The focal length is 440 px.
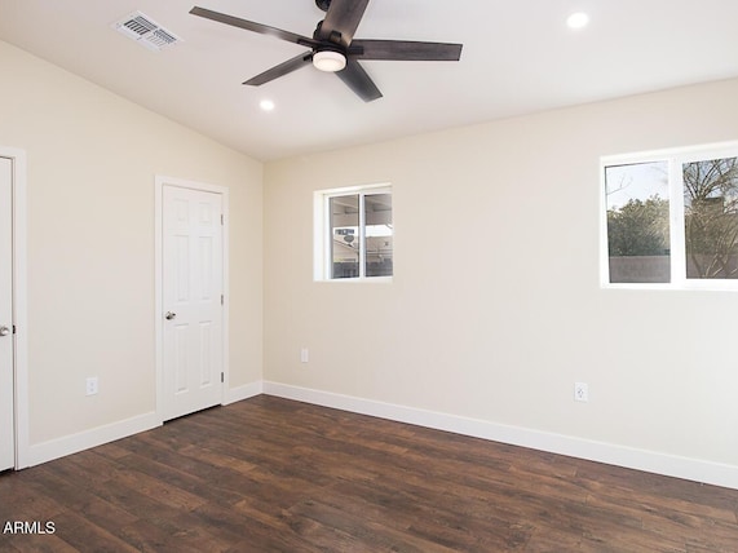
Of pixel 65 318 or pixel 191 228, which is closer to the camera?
pixel 65 318

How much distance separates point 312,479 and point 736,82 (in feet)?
11.8

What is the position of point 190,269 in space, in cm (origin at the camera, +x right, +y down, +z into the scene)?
(-166, -7, 411)

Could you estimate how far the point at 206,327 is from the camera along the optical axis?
4.26 metres

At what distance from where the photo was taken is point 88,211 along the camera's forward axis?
338 centimetres

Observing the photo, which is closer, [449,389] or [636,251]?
[636,251]

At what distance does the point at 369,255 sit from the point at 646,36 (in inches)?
106

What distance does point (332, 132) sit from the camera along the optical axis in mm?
3880

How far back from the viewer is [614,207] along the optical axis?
123 inches

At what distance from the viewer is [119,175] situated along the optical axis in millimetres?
3578

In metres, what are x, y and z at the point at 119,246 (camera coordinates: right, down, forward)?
(-2.02, -0.25, 3.58)

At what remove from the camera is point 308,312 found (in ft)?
14.8

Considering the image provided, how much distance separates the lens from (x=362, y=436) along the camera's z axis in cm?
356

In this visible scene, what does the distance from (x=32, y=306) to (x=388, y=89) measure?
2.91 meters

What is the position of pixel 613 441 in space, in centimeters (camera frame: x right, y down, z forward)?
(168, 113, 298)

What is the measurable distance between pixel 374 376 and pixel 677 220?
8.78 feet

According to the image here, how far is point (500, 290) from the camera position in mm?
3402

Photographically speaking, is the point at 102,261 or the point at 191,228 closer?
the point at 102,261

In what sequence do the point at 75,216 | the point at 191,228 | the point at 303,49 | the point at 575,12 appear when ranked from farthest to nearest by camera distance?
1. the point at 191,228
2. the point at 75,216
3. the point at 303,49
4. the point at 575,12

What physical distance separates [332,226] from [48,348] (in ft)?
8.53

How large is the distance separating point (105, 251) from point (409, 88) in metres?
2.64

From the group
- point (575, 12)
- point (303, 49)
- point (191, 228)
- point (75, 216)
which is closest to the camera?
point (575, 12)

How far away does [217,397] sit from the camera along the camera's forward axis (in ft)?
14.3
